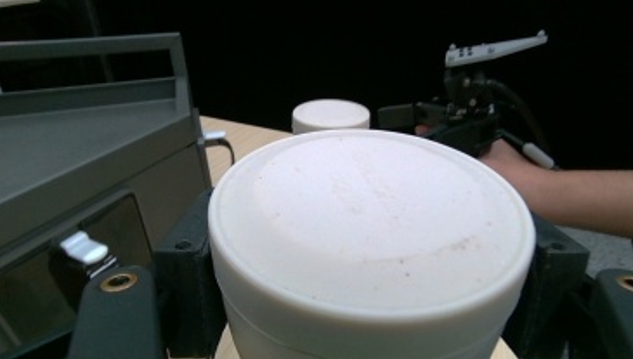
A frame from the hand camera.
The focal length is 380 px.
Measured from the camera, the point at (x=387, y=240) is 6.4 centimetres away.
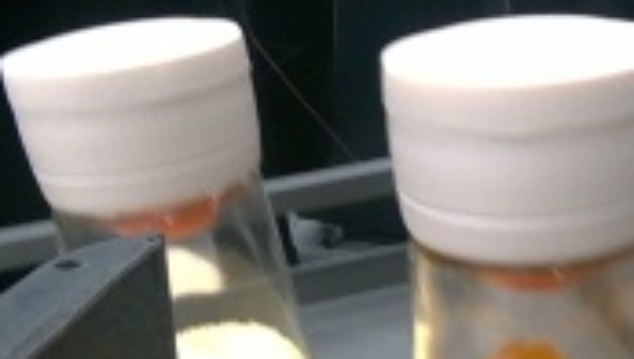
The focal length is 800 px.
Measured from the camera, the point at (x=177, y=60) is 17.7 centimetres away.
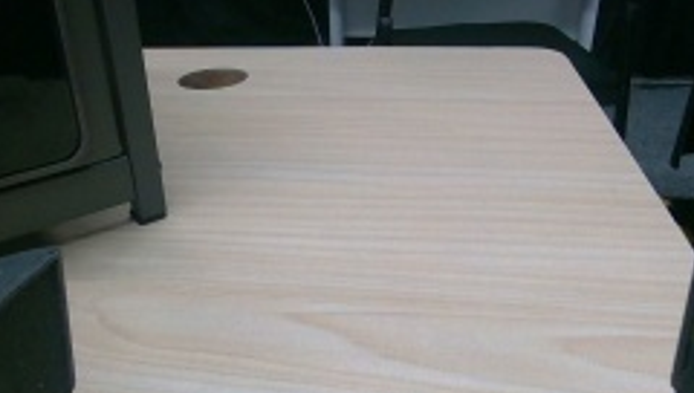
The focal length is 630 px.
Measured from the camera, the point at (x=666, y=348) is 12.1 centimetres away.
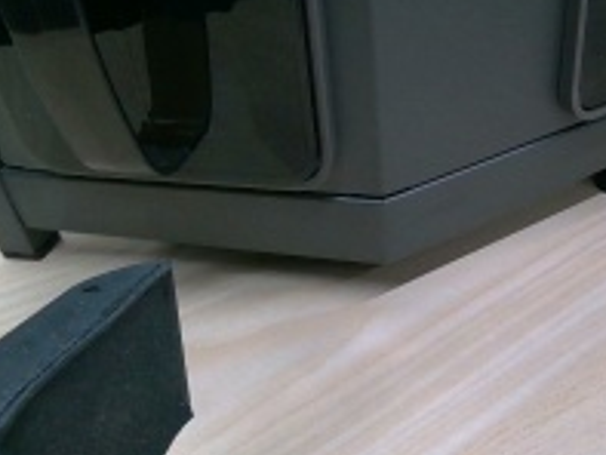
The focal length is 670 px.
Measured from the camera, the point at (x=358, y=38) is 20.9 centimetres away.
